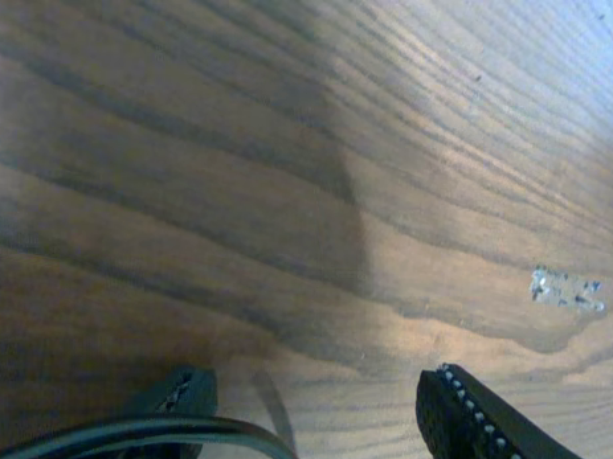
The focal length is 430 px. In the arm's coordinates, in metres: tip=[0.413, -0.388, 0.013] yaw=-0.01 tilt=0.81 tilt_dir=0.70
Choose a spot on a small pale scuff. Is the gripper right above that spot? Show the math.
Small pale scuff: at (565, 287)
Going straight down, the gripper lands at: (268, 372)
Error right in the image ≈ 0.168 m
Error up in the image ≈ 0.015 m
Image right, in the arm's axes = (cos(yaw), sin(yaw)) = (cos(-0.01), sin(-0.01)) = (1.000, -0.010)
Image up, in the arm's axes = (-sin(yaw), cos(yaw)) = (0.010, 1.000)
Move = error right × image right + error up × image up = 0.168 × (1.000, -0.010) + 0.015 × (0.010, 1.000) = (0.168, 0.013) m
New position = tip + move = (0.413, -0.388) + (0.168, 0.013) = (0.581, -0.375) m
Length of the move = √(0.168² + 0.013²) = 0.169 m
Lined up (within 0.02 m)? 0.169 ≥ 0.02, so no
